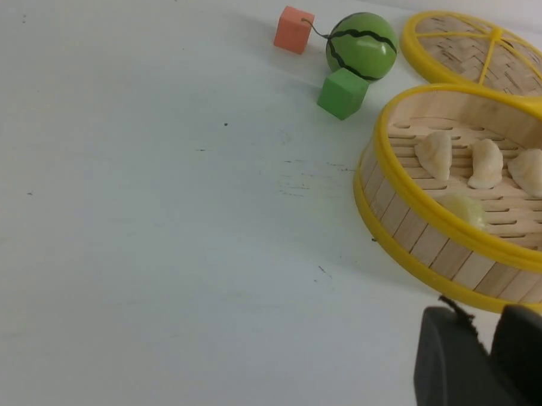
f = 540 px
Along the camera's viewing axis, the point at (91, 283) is 14.3 in out.
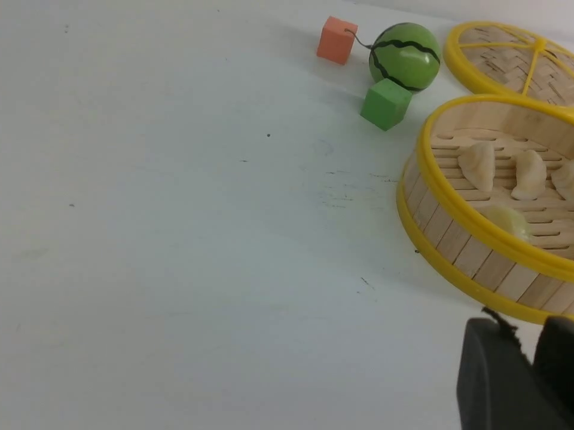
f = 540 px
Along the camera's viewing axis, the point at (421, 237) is 17.5 in out.
